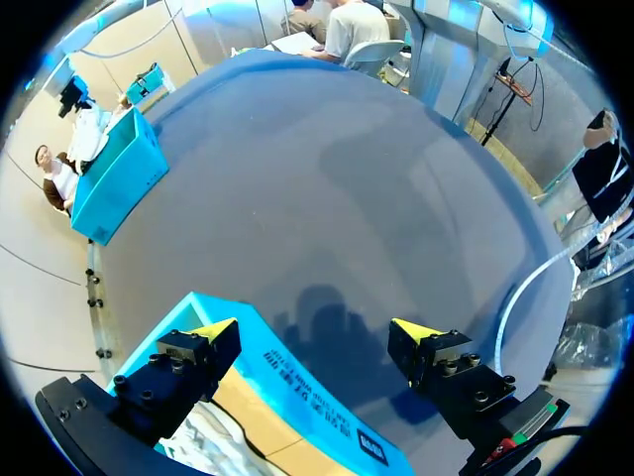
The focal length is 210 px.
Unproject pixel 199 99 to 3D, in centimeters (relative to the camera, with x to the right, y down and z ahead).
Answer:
(-42.1, -52.1, 54.4)

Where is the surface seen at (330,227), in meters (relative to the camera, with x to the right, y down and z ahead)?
(0.024, -0.024, 0.328)

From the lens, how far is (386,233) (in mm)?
317

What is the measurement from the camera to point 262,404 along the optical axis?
236 mm

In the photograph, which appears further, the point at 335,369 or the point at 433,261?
the point at 433,261

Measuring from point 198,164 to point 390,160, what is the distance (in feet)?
1.38

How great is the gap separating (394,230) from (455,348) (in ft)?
0.89

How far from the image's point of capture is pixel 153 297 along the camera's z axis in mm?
309

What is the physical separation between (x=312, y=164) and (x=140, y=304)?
0.46 metres

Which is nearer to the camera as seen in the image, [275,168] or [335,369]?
[335,369]

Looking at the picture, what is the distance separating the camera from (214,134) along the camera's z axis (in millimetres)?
444

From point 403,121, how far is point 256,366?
0.54m

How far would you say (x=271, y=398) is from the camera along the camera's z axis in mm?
130

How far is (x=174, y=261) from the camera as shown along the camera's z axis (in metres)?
0.33

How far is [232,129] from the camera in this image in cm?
44.2

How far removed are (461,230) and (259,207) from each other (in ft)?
1.19

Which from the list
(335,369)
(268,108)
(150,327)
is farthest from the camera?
(268,108)

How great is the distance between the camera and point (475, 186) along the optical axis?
33.7 cm

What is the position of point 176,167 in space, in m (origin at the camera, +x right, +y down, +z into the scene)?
(-0.348, -0.190, 0.419)

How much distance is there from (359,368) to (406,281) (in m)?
0.14

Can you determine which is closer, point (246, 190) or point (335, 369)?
point (335, 369)

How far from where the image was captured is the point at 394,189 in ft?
1.13

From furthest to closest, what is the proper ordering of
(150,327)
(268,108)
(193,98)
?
(193,98) → (268,108) → (150,327)
